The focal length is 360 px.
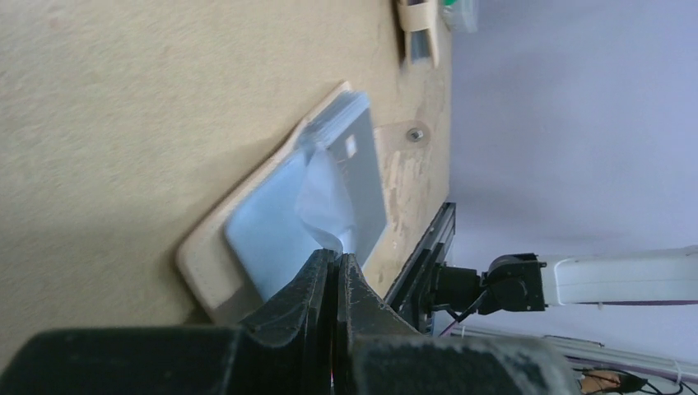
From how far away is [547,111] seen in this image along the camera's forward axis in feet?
2.19

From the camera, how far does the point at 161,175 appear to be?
0.11 meters

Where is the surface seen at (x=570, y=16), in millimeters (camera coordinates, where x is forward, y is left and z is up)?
(620, -384, 321)

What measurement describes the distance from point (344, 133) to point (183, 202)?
0.10 meters

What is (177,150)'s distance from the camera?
0.11 m

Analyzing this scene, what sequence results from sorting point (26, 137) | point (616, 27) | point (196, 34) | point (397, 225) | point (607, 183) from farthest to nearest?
1. point (607, 183)
2. point (616, 27)
3. point (397, 225)
4. point (196, 34)
5. point (26, 137)

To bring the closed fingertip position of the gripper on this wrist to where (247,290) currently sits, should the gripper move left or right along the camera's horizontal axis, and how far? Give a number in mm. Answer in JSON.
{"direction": "left", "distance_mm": 34}

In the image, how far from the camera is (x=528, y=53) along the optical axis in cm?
65.8

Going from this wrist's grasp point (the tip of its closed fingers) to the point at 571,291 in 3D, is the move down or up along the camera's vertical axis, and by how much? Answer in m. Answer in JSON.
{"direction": "down", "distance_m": 0.090}

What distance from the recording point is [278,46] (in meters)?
0.16

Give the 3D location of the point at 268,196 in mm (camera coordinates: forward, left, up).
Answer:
(143, 34, 1)

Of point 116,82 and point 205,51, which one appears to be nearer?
point 116,82

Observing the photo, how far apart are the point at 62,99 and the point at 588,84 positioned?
2.493 feet

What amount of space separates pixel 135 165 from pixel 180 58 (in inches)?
1.48

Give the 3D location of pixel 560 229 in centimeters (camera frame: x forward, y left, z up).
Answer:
(70.7, -41.4, -6.0)

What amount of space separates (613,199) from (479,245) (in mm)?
263

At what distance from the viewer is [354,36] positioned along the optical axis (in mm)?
237

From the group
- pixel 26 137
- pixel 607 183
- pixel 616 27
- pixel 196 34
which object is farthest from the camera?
pixel 607 183

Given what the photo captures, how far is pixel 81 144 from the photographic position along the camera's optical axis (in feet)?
0.28

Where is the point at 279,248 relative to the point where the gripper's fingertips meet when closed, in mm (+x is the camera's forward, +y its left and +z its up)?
(2, 24, 4)

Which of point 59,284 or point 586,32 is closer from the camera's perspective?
point 59,284

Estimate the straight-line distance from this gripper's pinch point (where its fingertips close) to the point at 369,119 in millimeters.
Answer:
102

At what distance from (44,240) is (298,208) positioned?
9.5cm

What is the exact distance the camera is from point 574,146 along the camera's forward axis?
66.4cm

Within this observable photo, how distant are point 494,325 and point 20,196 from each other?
0.85 meters

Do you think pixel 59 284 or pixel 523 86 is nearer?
pixel 59 284

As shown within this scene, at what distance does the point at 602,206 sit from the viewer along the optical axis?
0.67 metres
